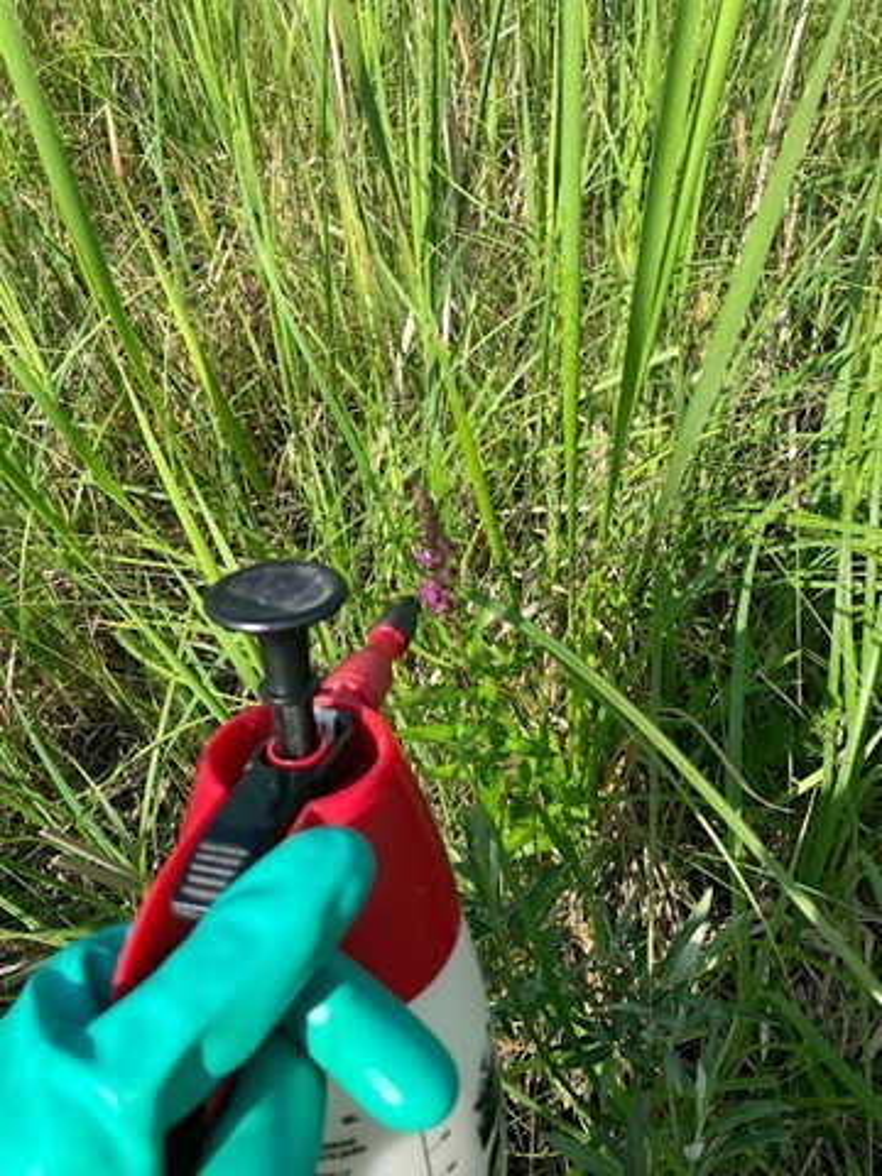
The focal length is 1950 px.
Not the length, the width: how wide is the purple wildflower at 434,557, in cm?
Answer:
2.9cm wide.
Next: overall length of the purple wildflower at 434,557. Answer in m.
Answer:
It's 0.095m long.
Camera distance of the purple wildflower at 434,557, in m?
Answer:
I'd say 1.405m.
